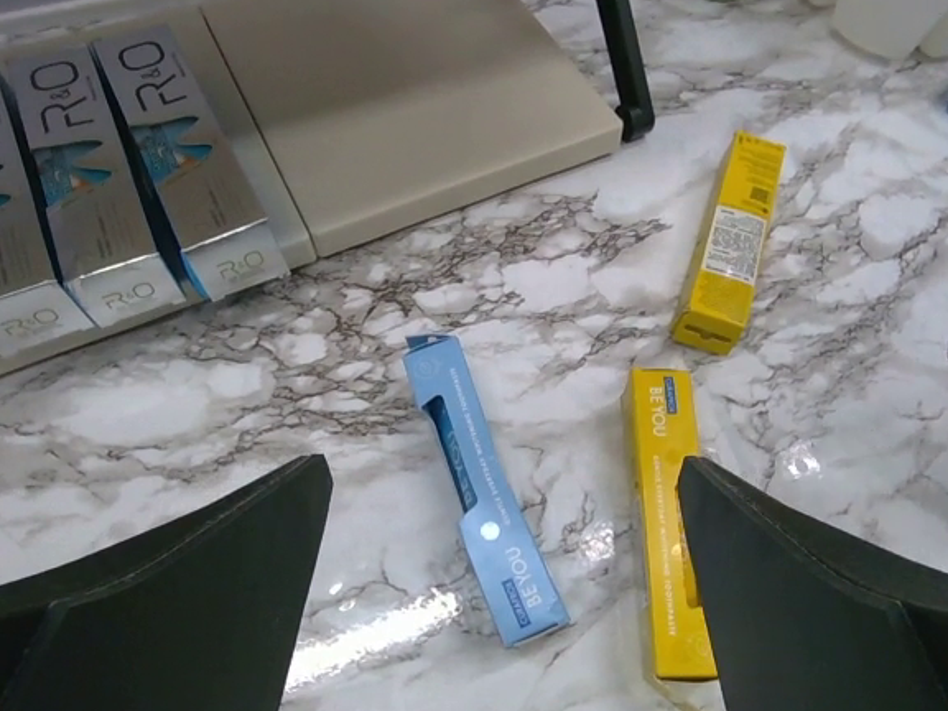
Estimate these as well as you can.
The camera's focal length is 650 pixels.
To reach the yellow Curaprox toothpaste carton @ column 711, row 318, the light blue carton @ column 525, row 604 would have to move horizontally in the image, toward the right.
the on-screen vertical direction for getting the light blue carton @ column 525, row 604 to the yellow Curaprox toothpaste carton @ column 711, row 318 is up
